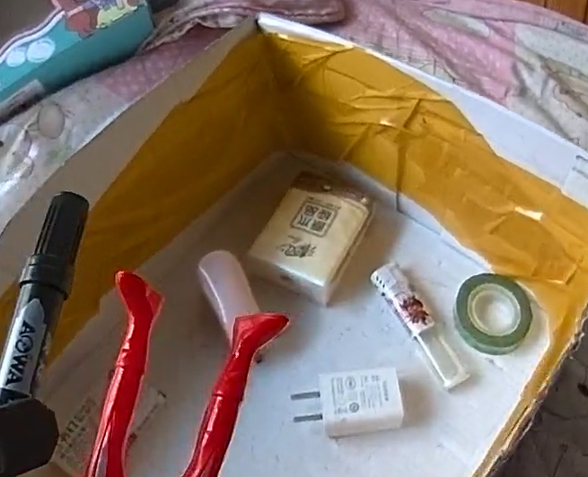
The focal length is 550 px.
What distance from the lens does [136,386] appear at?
4.63 inches

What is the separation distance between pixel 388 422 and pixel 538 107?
29.8cm

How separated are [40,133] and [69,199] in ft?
0.969

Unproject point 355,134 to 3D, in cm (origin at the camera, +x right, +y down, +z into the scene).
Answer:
(4.0, -6.4, 33.6)

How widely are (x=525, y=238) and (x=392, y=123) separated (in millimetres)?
95

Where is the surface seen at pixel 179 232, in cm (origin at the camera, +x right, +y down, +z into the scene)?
(-7.1, -0.4, 34.3)

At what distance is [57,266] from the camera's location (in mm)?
152

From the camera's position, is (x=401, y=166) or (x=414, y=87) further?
(x=401, y=166)

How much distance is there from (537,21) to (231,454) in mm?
472

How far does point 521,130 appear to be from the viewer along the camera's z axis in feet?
0.813

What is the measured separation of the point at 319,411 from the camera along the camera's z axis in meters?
0.289

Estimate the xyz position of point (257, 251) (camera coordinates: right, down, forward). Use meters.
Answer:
(-0.022, 0.008, 0.327)

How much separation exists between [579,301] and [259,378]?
182 mm

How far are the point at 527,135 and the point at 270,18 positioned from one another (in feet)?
0.501

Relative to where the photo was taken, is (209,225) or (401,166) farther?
(209,225)

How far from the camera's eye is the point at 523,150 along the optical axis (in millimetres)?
254

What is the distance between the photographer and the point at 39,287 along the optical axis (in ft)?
0.482

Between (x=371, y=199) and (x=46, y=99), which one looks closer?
(x=371, y=199)

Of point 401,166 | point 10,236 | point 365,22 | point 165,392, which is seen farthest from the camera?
point 365,22

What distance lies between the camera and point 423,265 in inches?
13.39

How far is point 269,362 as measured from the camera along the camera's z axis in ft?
1.013

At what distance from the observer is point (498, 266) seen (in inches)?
12.74

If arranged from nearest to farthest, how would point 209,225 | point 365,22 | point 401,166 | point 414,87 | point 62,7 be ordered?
1. point 414,87
2. point 401,166
3. point 209,225
4. point 62,7
5. point 365,22
